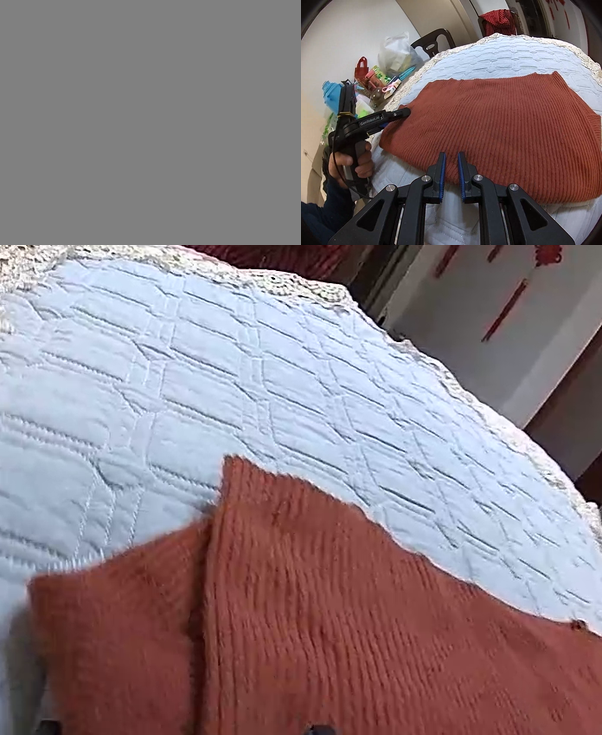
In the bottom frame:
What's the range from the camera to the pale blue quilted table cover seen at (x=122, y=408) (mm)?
about 224 mm
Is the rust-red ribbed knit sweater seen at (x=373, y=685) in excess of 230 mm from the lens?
nope
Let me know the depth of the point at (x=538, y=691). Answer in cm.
about 21.0 cm
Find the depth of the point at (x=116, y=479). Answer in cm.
about 18.5 cm
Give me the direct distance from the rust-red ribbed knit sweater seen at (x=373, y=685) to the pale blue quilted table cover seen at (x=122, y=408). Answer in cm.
about 15.6 cm
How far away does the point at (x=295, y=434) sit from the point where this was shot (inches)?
about 11.4 in
